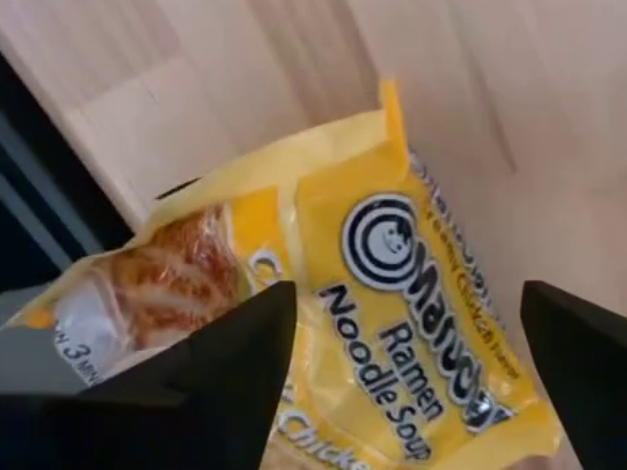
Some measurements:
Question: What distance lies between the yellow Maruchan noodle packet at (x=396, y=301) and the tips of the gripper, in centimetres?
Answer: 0.6

